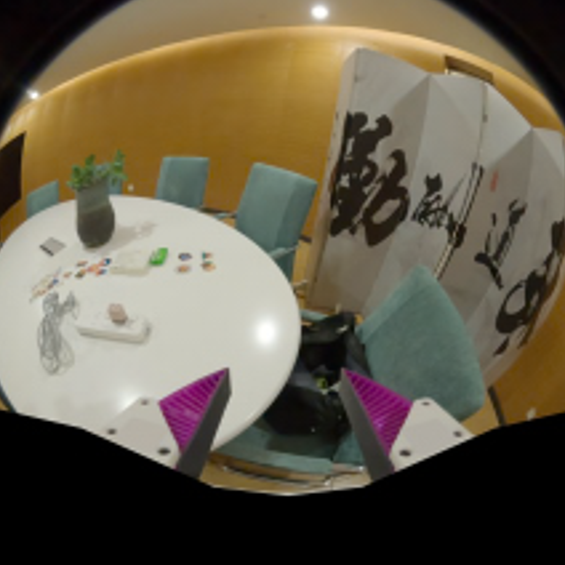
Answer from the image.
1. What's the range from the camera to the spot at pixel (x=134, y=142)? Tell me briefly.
Roughly 2.30 m.
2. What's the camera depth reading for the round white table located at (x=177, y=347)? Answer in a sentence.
The camera is 0.48 m from the round white table located at (x=177, y=347).
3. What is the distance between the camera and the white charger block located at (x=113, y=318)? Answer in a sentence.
That's 0.44 m.
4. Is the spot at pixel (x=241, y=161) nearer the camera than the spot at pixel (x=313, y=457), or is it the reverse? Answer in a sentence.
The spot at pixel (x=313, y=457) is nearer the lens.
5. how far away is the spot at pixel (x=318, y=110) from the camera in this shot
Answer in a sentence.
It's roughly 1.87 m from the lens.
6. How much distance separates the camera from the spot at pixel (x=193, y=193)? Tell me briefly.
About 1.52 m.
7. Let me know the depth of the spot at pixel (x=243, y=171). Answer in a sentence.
I'd say 2.52 m.
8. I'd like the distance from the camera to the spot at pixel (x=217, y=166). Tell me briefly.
Depth: 2.55 m.
